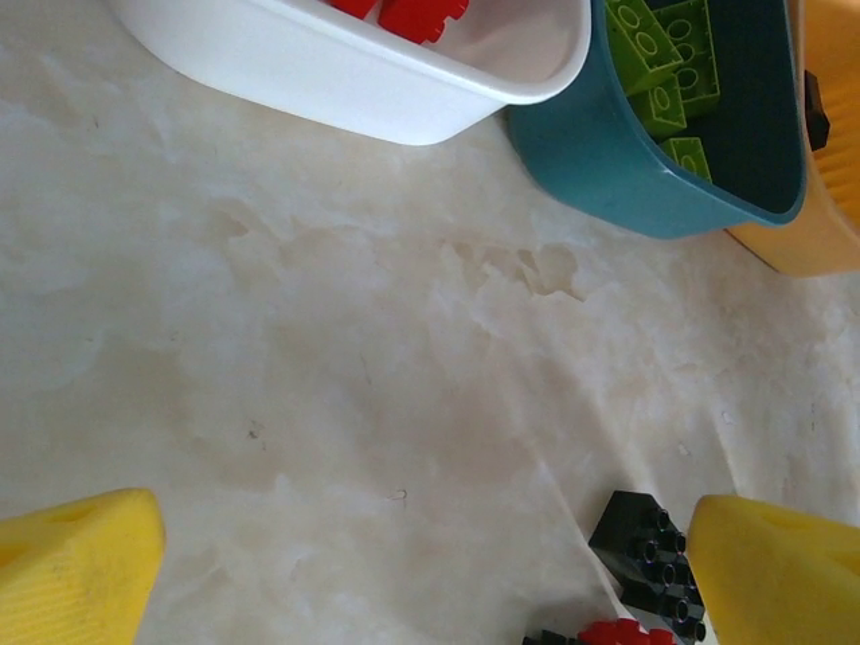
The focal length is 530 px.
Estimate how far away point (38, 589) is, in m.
0.066
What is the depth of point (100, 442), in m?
0.143
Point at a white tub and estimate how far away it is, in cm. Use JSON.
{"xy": [297, 57], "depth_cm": 14.6}
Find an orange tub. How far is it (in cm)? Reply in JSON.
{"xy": [820, 242], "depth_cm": 31.9}
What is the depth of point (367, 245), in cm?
19.9
